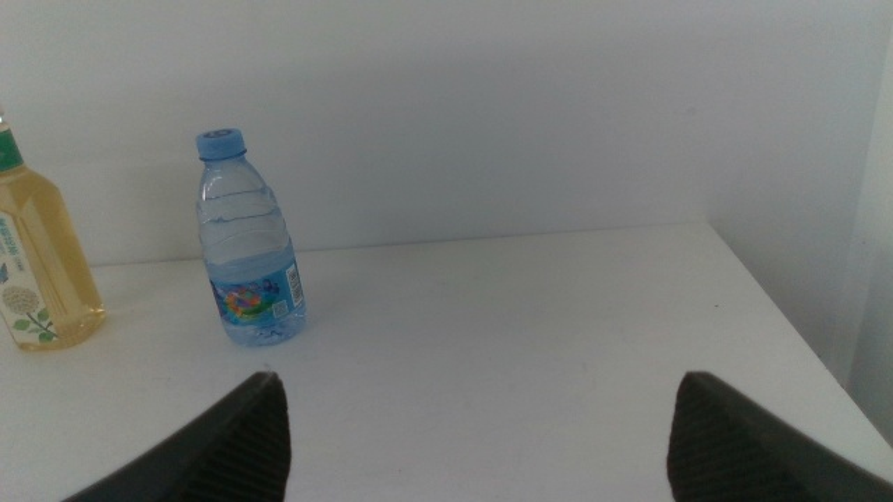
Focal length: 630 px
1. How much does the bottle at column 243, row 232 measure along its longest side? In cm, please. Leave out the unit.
17
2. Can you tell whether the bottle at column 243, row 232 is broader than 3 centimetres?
yes
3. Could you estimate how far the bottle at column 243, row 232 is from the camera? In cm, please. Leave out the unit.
47
